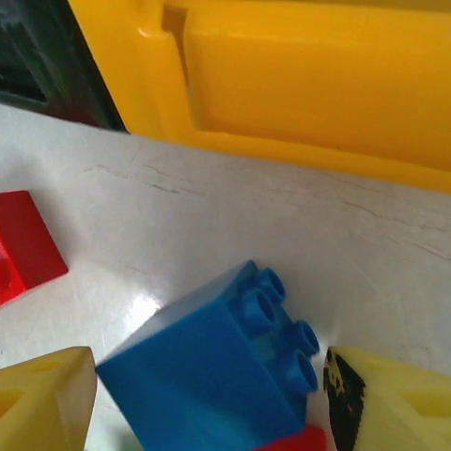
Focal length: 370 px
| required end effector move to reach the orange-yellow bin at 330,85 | 1.6 centimeters right, then 6.8 centimeters up, then 1.4 centimeters back |
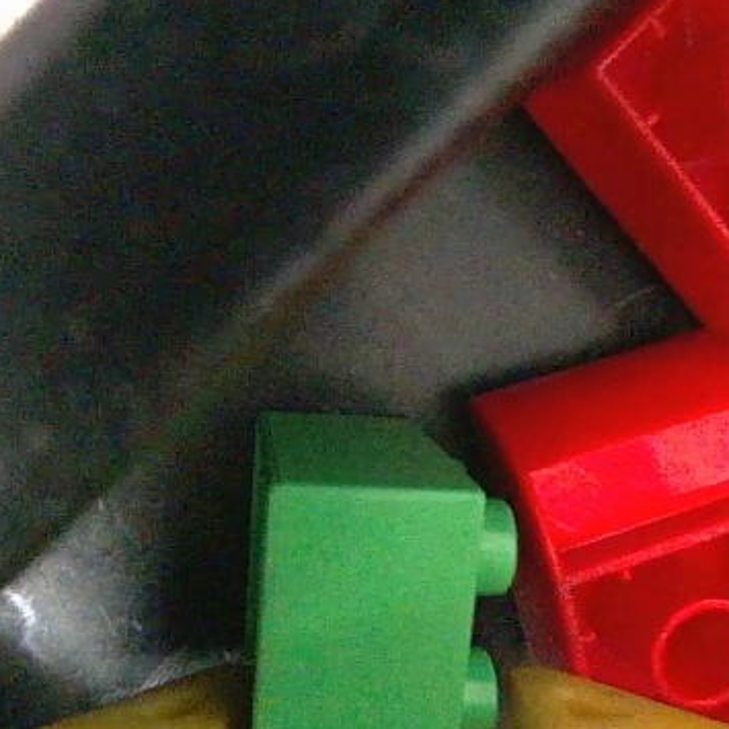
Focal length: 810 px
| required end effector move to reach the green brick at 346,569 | 0.3 centimeters left, then 3.0 centimeters up, then 1.3 centimeters back |
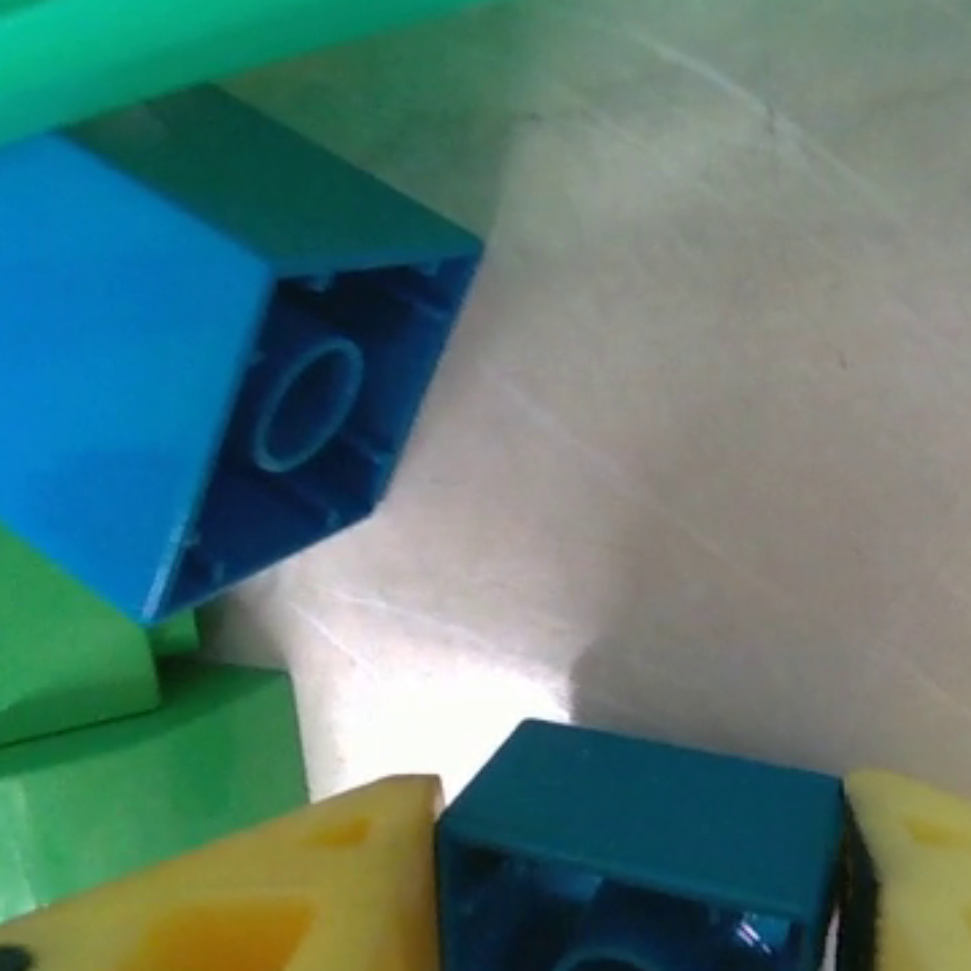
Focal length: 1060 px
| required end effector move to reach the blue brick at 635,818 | 0.0 centimeters left, then 0.5 centimeters up, then 0.3 centimeters back |
